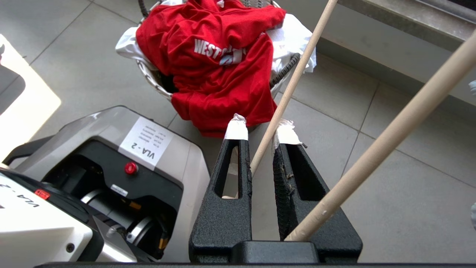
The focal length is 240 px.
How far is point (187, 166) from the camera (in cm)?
54.9
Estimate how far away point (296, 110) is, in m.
0.86
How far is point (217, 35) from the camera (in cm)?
48.9
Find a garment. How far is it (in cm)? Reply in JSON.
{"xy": [203, 42], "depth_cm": 47.7}
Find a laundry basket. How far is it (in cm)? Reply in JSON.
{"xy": [156, 78], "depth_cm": 56.5}
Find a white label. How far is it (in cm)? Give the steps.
Pixel: (146, 142)
Endpoints: (137, 156), (157, 124)
Span in the image = sqrt((157 - 137)^2 + (156 - 124)^2) = 38 px
Physical span: about 8.7 cm
Depth = focal length * physical span / span in the image = 240 * 8.7 / 38 = 54.9 cm
